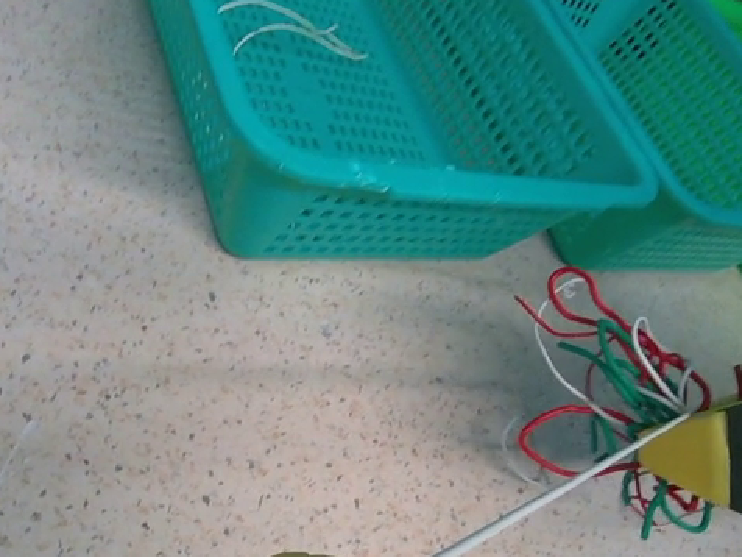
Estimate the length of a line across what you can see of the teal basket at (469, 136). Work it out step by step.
Real size ≈ 25.2 cm
Edge pixels: (186, 123), (621, 123)
Size in the image = 621 - 186 = 435 px
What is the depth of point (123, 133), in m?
0.337
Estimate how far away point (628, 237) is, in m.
0.401
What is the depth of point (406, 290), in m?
0.369
